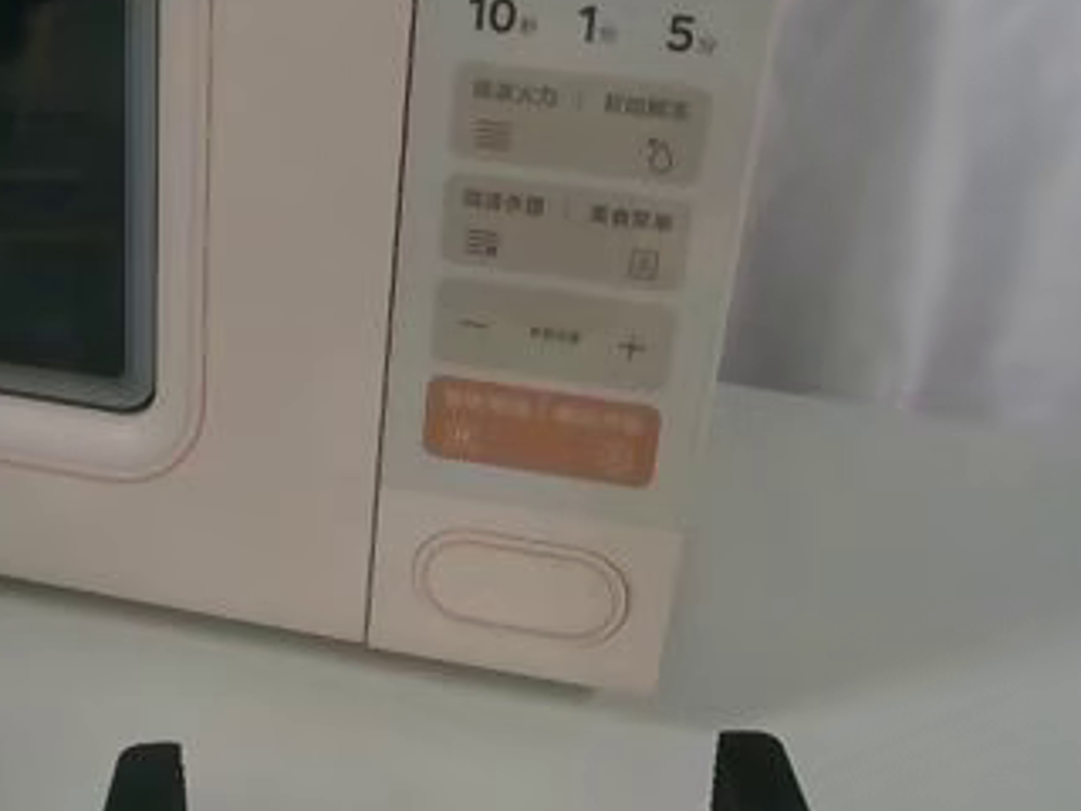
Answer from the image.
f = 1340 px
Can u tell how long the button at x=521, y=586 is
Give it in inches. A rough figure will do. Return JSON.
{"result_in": 2}
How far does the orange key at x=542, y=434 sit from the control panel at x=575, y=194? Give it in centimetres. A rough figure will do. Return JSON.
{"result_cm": 6}
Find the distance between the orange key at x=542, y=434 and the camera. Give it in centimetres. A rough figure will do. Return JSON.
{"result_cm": 34}
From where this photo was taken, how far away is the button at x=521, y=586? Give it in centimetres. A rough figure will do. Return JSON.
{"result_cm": 35}
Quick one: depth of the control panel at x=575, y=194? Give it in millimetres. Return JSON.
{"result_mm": 312}
